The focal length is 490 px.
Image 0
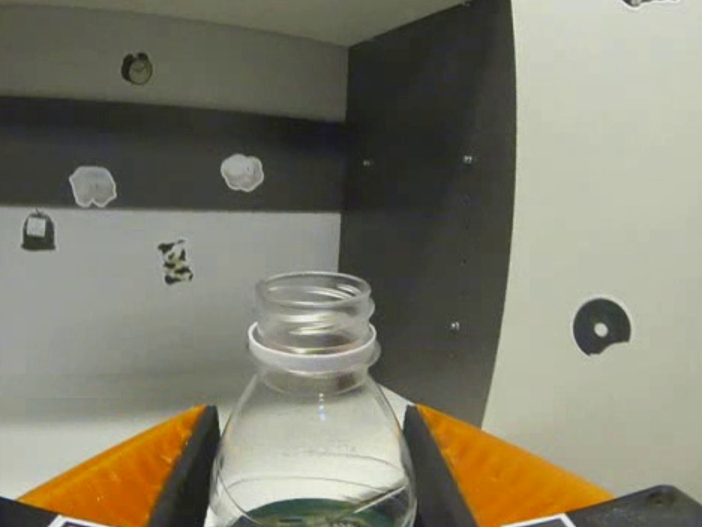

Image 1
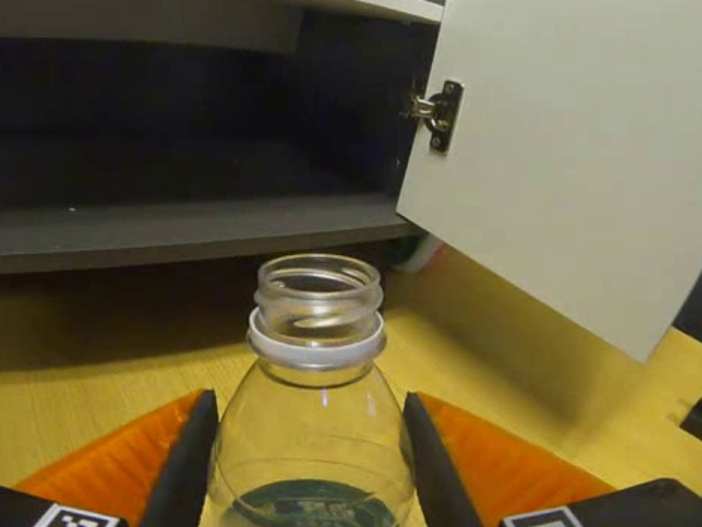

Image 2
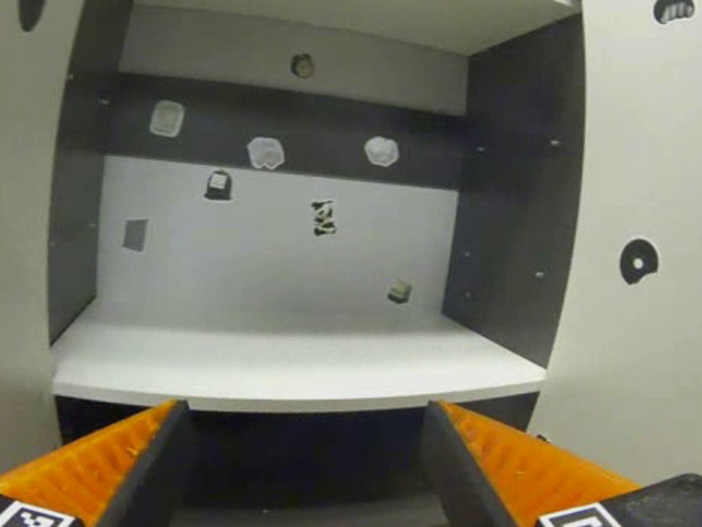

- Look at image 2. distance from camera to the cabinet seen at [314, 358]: 46.2 centimetres
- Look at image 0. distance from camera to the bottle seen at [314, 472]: 11.8 centimetres
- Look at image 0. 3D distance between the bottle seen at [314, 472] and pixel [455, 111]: 35.2 centimetres
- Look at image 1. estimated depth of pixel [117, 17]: 37.3 centimetres
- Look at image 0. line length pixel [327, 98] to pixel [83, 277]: 34.1 centimetres
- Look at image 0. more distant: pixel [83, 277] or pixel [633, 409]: pixel [83, 277]
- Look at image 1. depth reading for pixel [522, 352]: 43.6 centimetres
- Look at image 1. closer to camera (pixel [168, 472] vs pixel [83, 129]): pixel [168, 472]
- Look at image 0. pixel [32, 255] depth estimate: 38.3 centimetres
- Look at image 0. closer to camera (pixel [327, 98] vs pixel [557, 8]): pixel [557, 8]
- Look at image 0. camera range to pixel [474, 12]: 34.9 centimetres
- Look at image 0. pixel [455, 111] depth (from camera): 38.4 centimetres
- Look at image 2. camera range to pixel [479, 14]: 47.0 centimetres
